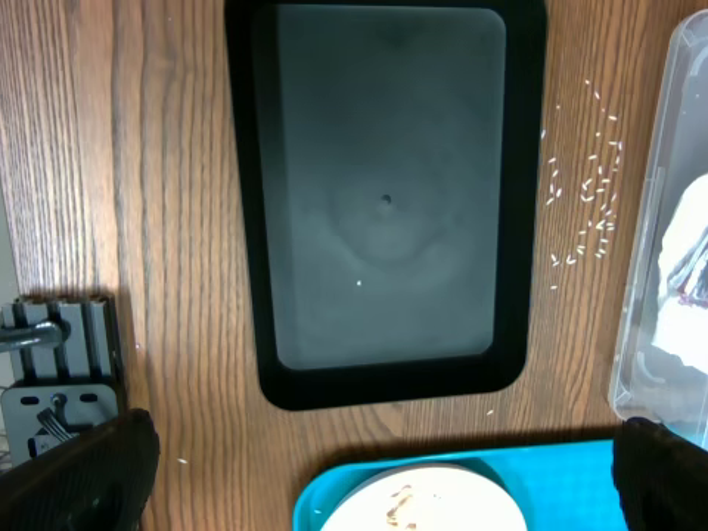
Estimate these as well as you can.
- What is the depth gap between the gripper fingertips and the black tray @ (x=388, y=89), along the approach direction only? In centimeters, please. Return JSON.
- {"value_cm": 26.4}
